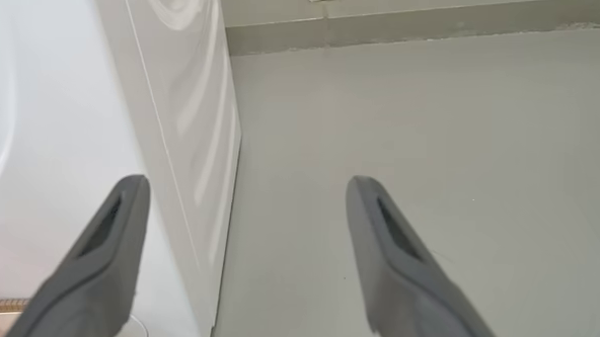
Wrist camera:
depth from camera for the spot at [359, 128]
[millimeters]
The distance from the camera to the spot at [359, 128] is 857 mm.
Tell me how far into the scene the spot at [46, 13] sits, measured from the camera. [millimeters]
The depth of the spot at [46, 13] is 280 mm.
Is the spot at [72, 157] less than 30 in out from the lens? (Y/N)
Y
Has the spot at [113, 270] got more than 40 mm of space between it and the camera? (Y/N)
Y
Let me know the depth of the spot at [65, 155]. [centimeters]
The spot at [65, 155] sits 35.5 cm from the camera.
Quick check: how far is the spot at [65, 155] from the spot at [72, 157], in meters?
The distance of the spot at [65, 155] from the spot at [72, 157] is about 0.005 m.
